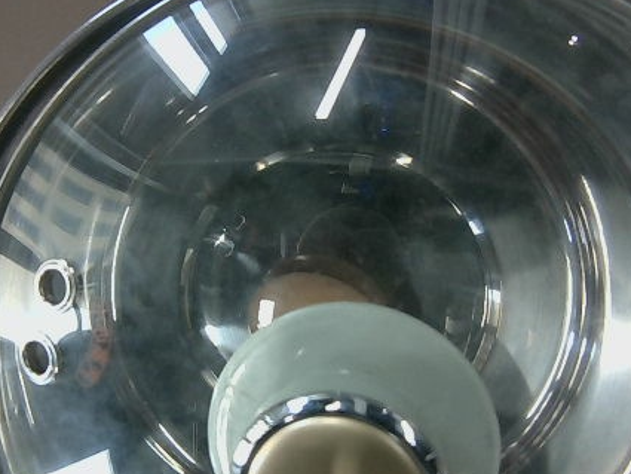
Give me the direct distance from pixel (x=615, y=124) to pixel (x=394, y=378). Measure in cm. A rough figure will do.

about 10 cm

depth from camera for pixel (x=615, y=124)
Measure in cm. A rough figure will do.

about 20 cm

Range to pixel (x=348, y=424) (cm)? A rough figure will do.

about 14 cm

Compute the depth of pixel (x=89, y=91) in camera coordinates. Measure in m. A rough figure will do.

about 0.20 m

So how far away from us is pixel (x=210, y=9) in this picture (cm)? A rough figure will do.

about 19 cm

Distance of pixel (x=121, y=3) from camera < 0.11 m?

no

